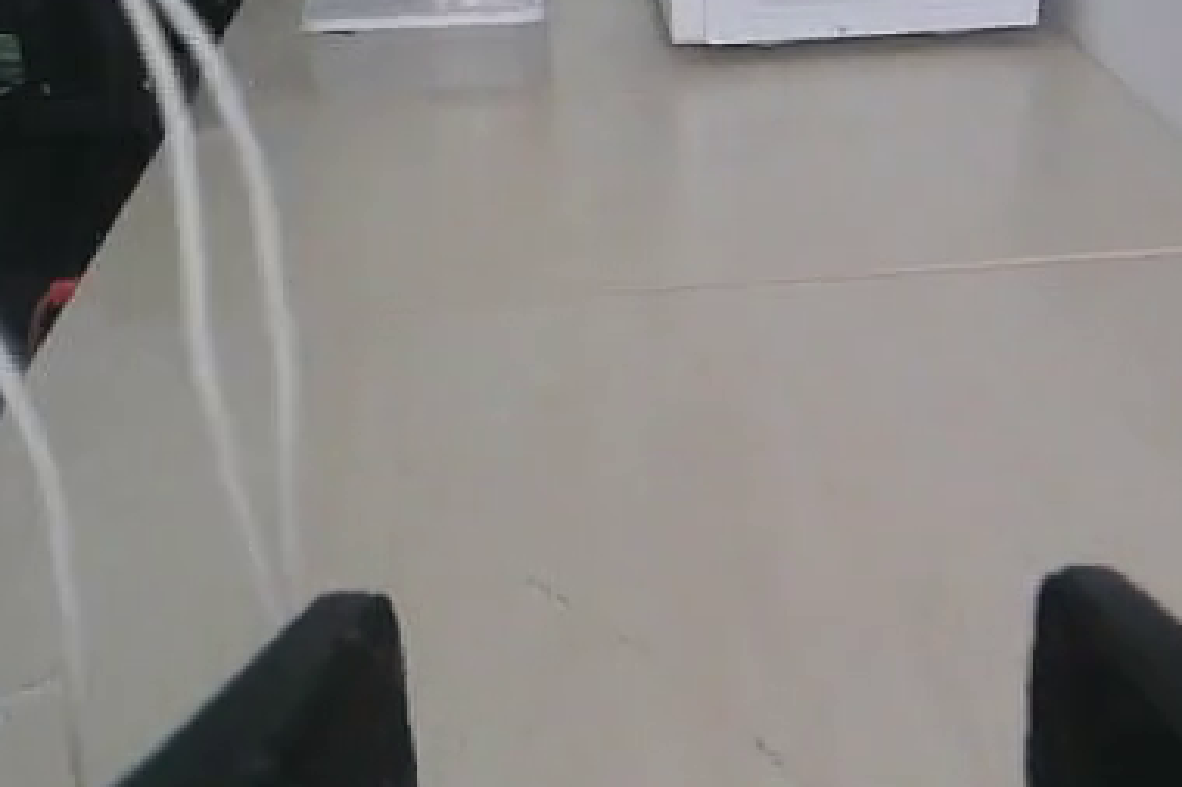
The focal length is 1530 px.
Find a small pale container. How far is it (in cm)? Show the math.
Position in the image: (443, 29)
Endpoints: (306, 31), (545, 31)
Size in the image = 545 - 306 = 239 px
Real size: about 18.1 cm
Distance from the camera = focal length * real size / size in the image = 1530 * 18.1 / 239 = 115.9 cm
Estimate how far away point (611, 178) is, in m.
1.03
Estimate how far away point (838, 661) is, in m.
0.60
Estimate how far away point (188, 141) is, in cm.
106.8
